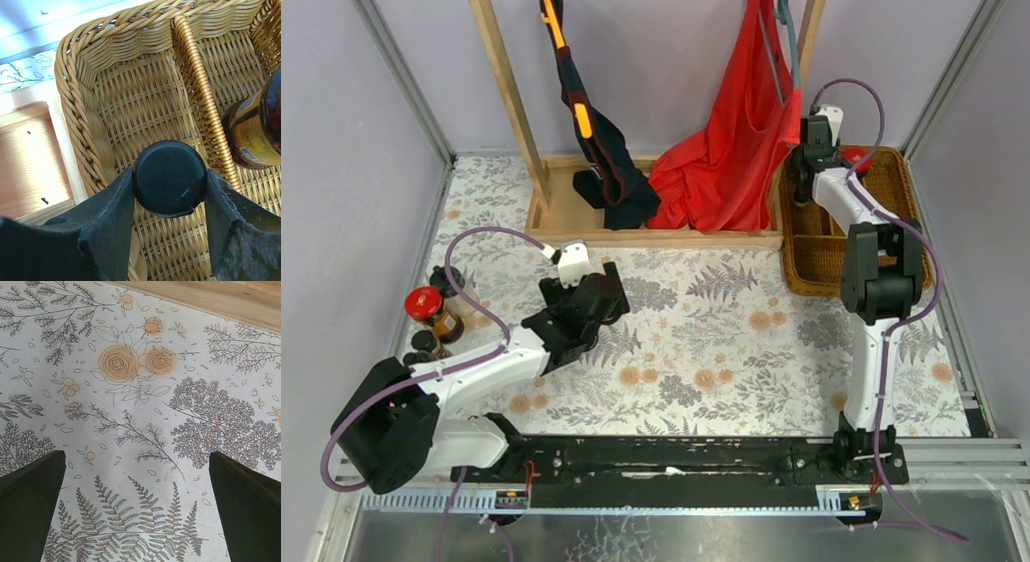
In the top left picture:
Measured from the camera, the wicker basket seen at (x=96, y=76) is 239 mm away.
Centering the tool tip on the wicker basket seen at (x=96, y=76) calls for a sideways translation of 70 mm left.
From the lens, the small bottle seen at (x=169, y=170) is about 126 mm away.
